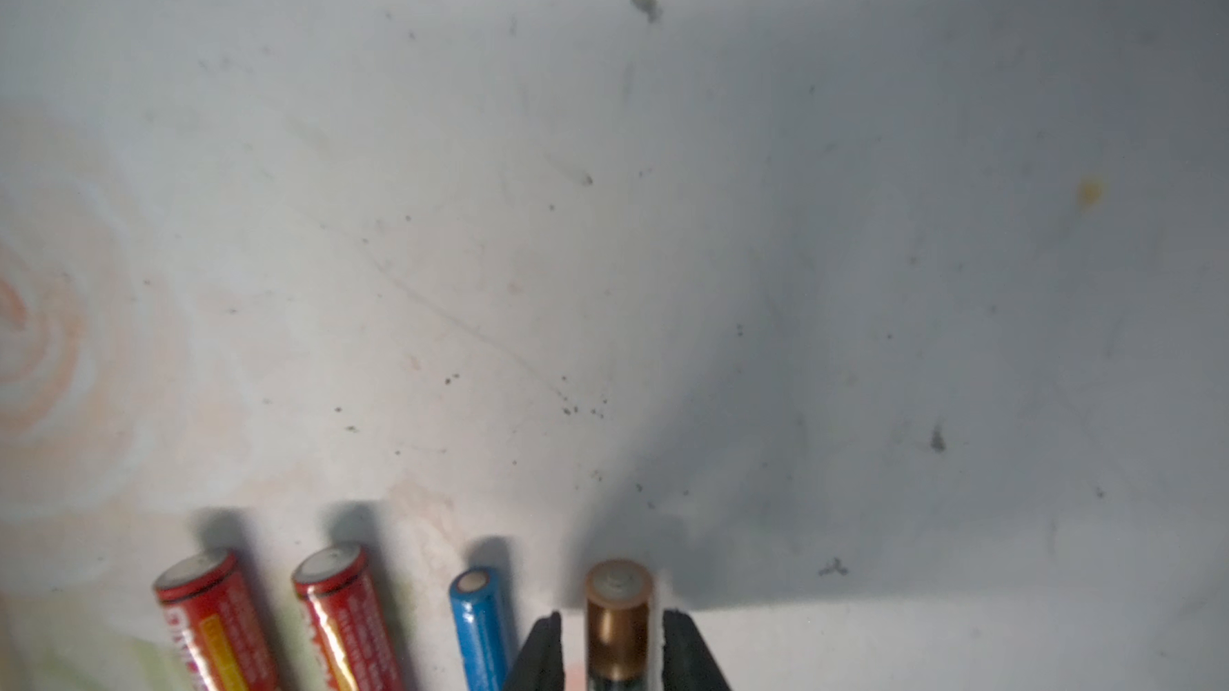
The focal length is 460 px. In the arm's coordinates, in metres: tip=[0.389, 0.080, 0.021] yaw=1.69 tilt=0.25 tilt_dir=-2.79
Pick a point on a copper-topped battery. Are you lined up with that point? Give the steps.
Copper-topped battery: pixel (620, 585)
Where the gripper would land: (598, 628)
Gap right in the image ~ 0.004 m
Gap up in the image ~ 0.009 m
Image right, in the arm's axes = (cos(yaw), sin(yaw)) = (cos(1.69), sin(1.69)) = (-0.119, 0.993)
Image up, in the arm's axes = (-sin(yaw), cos(yaw)) = (-0.993, -0.119)
Move = gap right * image right + gap up * image up = 0.004 * (-0.119, 0.993) + 0.009 * (-0.993, -0.119) = (-0.009, 0.003) m
Goal = tip + move = (0.389, 0.080) + (-0.009, 0.003) = (0.380, 0.083) m
Distance to move = sqrt((-0.009)**2 + 0.003**2) = 0.009 m
Lined up (within 0.02 m)? 0.009 < 0.02, so yes
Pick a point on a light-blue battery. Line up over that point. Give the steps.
Light-blue battery: pixel (473, 594)
Where the gripper would land: (598, 628)
Gap right in the image ~ -0.026 m
Gap up in the image ~ 0.006 m
Image right, in the arm's axes = (cos(yaw), sin(yaw)) = (cos(1.69), sin(1.69)) = (-0.119, 0.993)
Image up, in the arm's axes = (-sin(yaw), cos(yaw)) = (-0.993, -0.119)
Move = gap right * image right + gap up * image up = -0.026 * (-0.119, 0.993) + 0.006 * (-0.993, -0.119) = (-0.003, -0.027) m
Goal = tip + move = (0.389, 0.080) + (-0.003, -0.027) = (0.386, 0.053) m
Distance to move = sqrt((-0.003)**2 + (-0.027)**2) = 0.027 m
Lined up to begin with (within 0.02 m)? 0.027 >= 0.02, so no
